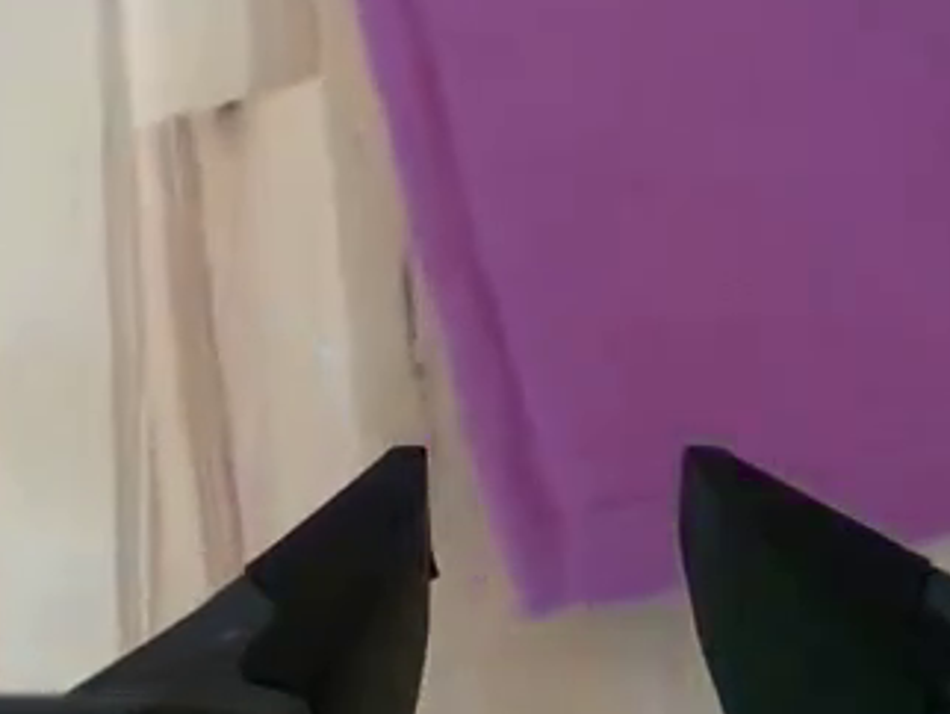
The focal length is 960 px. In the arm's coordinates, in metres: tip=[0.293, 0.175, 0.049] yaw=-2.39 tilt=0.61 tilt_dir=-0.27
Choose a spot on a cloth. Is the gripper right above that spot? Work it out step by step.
Cloth: at (901, 89)
Going straight down, the gripper lands at: (643, 489)
Gap right in the picture ≈ 0.043 m
Gap up in the picture ≈ 0.062 m
Picture right, in the arm's axes = (cos(yaw), sin(yaw)) = (cos(-2.39), sin(-2.39)) = (-0.731, -0.683)
Picture up, in the arm's axes = (-sin(yaw), cos(yaw)) = (0.683, -0.731)
Move = gap right × picture right + gap up × picture up = 0.043 × (-0.731, -0.683) + 0.062 × (0.683, -0.731) = (0.011, -0.075) m
New position = tip + move = (0.293, 0.175) + (0.011, -0.075) = (0.304, 0.100) m
Length of the move = √(0.011² + (-0.075)²) = 0.076 m
Lined up (within 0.02 m)? 0.076 ≥ 0.02, so no
